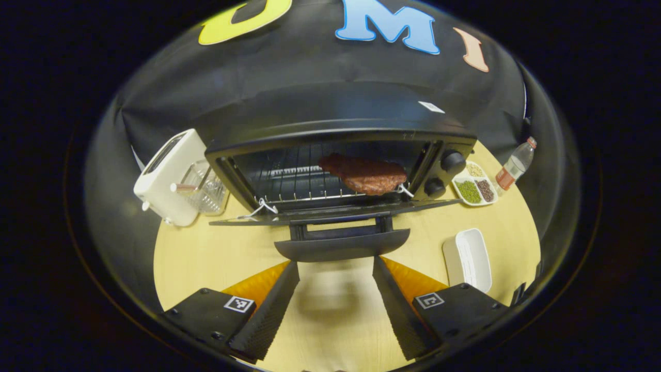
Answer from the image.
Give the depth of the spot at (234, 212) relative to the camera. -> roughly 12.2 inches
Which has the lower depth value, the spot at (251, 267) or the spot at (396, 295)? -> the spot at (396, 295)
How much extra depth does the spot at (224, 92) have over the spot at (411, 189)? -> roughly 4.3 inches
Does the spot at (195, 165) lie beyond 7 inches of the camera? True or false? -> true
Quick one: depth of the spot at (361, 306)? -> roughly 7.3 inches
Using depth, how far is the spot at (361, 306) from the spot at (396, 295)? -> roughly 6.3 inches
